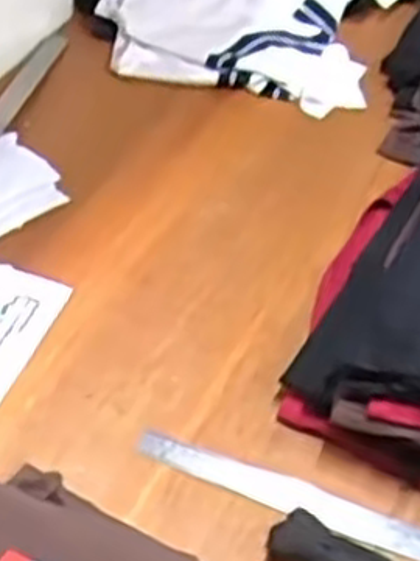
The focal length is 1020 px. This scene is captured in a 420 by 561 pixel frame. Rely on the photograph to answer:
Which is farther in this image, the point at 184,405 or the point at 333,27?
the point at 333,27

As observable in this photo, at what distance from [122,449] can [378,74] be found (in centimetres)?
65.2

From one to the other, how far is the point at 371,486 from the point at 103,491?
0.221 m

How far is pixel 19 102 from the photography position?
1146 millimetres

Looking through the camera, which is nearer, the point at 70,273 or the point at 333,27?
the point at 70,273

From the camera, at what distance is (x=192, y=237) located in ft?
3.401

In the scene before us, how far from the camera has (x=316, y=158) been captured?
1165mm

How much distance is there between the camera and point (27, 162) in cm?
106.0

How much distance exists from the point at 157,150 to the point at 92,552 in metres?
0.565

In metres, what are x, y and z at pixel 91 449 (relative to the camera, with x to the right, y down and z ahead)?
(-0.099, 0.141, 0.846)

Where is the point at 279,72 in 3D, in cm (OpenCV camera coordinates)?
(8.3, -25.0, 123.4)

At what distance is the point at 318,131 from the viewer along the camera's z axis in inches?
47.81

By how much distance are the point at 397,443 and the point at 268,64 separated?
22.57 inches

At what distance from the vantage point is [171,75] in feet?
4.033

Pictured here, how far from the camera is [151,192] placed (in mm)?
1074

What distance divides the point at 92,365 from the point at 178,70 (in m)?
0.461

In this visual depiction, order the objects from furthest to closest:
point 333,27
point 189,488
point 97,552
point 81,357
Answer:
point 333,27, point 81,357, point 189,488, point 97,552

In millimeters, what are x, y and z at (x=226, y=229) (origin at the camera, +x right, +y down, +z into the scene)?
(16, -52, 1052)

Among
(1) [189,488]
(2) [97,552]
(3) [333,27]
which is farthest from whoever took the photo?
(3) [333,27]

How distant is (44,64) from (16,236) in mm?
294

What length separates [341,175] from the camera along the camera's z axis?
1.150m

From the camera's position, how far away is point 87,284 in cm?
97.2
